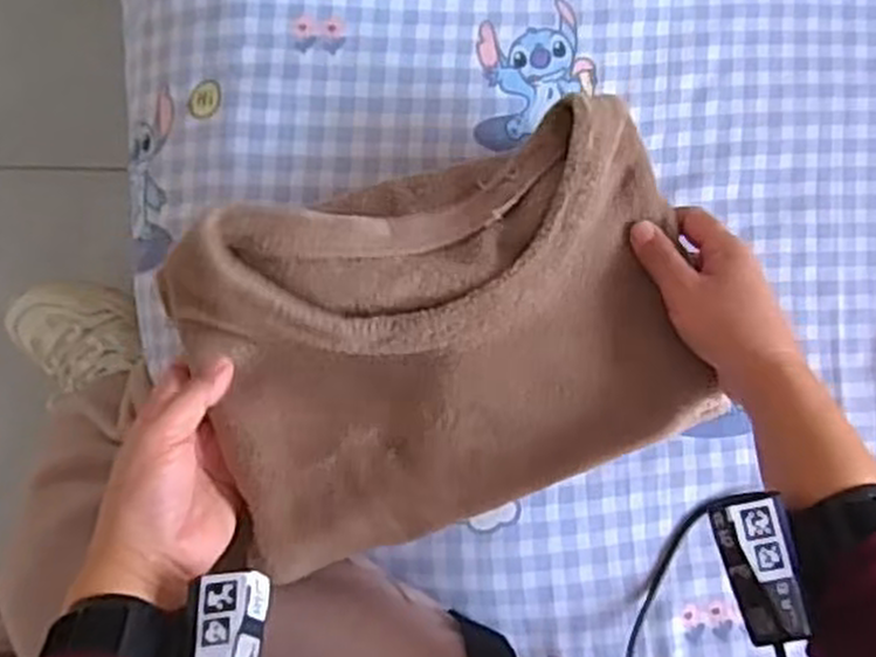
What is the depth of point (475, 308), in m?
0.49
